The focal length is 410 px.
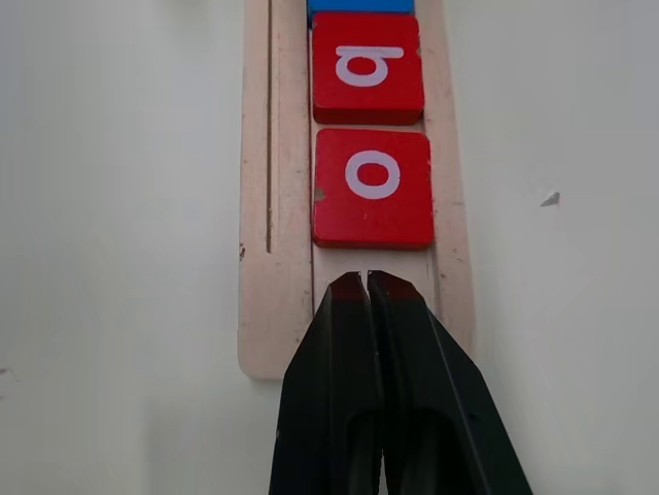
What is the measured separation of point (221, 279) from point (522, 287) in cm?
8.2

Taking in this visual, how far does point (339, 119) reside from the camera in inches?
4.30

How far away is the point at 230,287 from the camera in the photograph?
0.358ft

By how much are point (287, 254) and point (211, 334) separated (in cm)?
3.0

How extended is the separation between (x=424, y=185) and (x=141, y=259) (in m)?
0.08

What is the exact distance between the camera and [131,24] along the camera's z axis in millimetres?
124

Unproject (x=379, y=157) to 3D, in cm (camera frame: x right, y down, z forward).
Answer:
(1.4, -2.3, 10.5)

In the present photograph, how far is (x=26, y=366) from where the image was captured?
0.10 meters

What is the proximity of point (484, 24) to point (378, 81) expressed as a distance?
4.9 centimetres

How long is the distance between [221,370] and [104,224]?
0.170 feet

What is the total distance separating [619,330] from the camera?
11.1cm

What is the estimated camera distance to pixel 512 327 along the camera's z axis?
0.11 m

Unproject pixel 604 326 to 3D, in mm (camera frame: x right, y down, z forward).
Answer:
(78, 22, 111)

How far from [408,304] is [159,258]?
2.76 inches

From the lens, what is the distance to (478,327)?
10.9cm

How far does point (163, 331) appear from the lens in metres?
0.11

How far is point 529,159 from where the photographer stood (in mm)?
119

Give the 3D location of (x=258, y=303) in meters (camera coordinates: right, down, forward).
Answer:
(-0.016, 0.014, 0.100)
